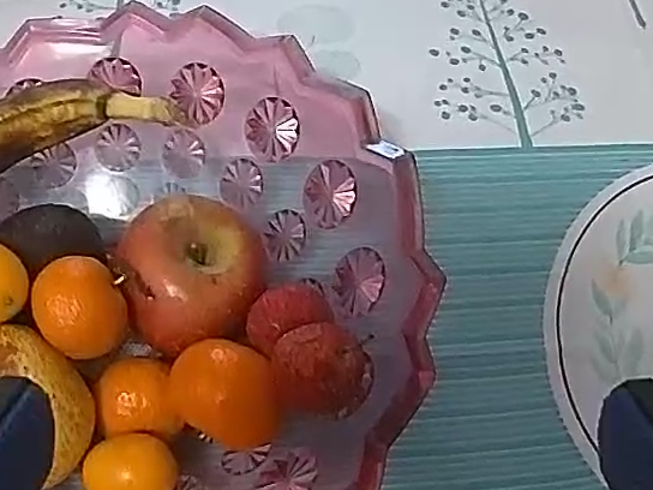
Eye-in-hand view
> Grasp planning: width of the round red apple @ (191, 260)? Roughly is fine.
Approximately 6 cm.
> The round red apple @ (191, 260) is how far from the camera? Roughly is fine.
29 cm.
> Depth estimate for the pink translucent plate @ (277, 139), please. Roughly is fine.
Its depth is about 33 cm.
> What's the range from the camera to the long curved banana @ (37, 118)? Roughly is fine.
Roughly 32 cm.
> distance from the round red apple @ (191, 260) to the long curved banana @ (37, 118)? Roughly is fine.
About 10 cm apart.
